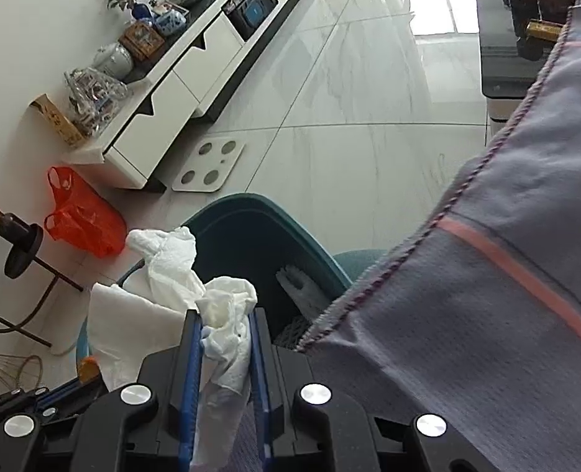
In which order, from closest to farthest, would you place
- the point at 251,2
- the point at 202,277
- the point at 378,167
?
1. the point at 202,277
2. the point at 378,167
3. the point at 251,2

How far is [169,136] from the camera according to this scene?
1.50 metres

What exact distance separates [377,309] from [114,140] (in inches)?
56.16

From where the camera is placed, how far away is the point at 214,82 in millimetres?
1652

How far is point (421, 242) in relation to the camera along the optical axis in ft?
0.42

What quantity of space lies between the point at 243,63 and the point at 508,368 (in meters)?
1.96

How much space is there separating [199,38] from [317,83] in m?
0.58

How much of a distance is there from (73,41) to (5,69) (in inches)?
13.81

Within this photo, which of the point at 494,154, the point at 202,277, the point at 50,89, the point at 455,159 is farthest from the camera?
the point at 50,89

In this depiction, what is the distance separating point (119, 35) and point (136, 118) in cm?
58.0

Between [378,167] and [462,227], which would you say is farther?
[378,167]

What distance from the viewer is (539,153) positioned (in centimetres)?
12.2

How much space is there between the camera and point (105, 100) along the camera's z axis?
4.541ft

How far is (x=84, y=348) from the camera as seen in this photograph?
0.834 ft

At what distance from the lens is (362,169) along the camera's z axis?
1.15 metres

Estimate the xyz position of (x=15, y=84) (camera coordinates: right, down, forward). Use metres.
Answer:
(-1.109, -0.636, 1.181)

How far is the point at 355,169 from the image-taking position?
116.4cm

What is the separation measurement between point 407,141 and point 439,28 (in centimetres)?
69.9

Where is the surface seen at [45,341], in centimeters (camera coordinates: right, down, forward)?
(-99.3, 45.6, 130.4)

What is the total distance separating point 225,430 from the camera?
10.8cm

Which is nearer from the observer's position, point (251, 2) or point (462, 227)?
point (462, 227)

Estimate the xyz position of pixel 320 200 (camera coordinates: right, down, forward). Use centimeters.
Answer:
(9.3, -10.4, 114.8)

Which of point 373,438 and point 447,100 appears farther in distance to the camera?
point 447,100
